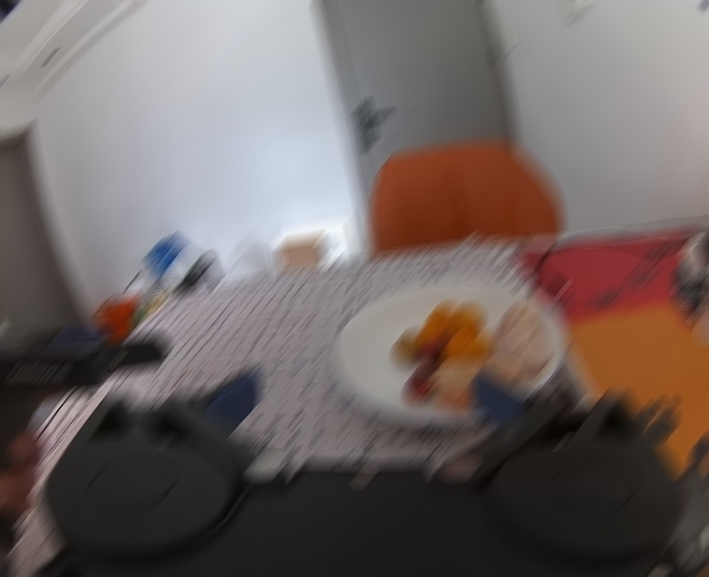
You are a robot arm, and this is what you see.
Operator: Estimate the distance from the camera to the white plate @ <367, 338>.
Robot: around 0.325 meters
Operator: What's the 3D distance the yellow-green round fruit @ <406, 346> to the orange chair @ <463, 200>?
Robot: around 0.597 meters
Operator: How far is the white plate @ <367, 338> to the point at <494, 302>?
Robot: around 0.137 meters
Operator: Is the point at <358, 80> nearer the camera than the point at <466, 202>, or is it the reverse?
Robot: the point at <466, 202>
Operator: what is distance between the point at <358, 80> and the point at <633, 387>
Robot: around 1.697 meters
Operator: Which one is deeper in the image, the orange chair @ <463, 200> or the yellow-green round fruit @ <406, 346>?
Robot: the orange chair
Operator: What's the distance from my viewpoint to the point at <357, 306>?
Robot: around 0.427 meters
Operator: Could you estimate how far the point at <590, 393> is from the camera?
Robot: around 0.209 meters
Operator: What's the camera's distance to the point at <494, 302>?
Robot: around 0.329 meters
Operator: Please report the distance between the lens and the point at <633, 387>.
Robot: around 0.209 meters
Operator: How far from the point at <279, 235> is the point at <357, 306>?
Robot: around 1.507 meters
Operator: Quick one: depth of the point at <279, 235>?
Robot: around 1.816 meters
